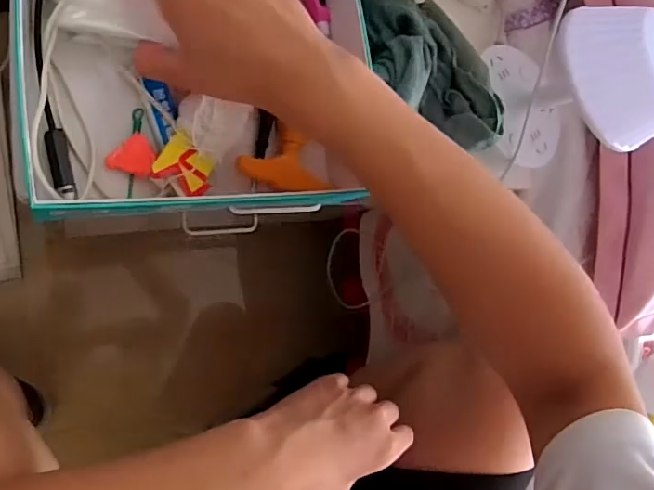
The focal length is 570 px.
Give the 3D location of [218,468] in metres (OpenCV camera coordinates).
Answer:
(-0.062, 0.132, 0.315)

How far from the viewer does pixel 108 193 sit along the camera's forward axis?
0.36 metres

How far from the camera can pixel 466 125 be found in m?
0.45

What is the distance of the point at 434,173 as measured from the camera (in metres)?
0.31

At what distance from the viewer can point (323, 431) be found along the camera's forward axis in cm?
36.8

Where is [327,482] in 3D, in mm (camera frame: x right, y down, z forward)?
(5, 158, 361)

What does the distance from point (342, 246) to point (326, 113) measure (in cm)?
56.2

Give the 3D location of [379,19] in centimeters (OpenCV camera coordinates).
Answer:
(5.0, -18.3, 44.0)

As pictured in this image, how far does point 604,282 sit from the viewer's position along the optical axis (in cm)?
54.5

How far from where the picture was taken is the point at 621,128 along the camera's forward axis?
396 millimetres

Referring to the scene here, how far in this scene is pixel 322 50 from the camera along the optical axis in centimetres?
31.3

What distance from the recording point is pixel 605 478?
26.5 centimetres

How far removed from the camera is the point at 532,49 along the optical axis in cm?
58.1
